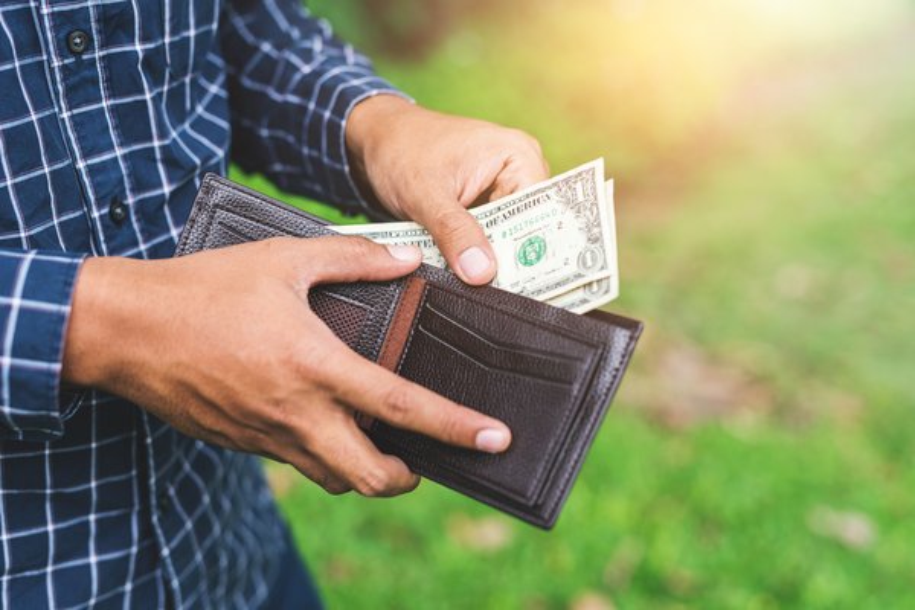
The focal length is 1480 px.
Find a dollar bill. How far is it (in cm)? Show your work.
Location: (532, 235)
Opposite edges: (340, 232), (612, 232)
Size in the image = 612 - 340 = 272 px
Physical size ~ 12.9 cm
Depth = focal length * physical size / size in the image = 1480 * 12.9 / 272 = 70.2 cm
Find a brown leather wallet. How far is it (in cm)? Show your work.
Location: (459, 357)
Opposite edges: (199, 192), (592, 439)
Size in the image = sqrt((592 - 199)**2 + (439 - 192)**2) = 464 px
Physical size ~ 19.2 cm
Depth = focal length * physical size / size in the image = 1480 * 19.2 / 464 = 61.2 cm
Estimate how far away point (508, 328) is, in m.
0.61
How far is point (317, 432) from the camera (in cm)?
57.3
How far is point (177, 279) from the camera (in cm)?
56.1
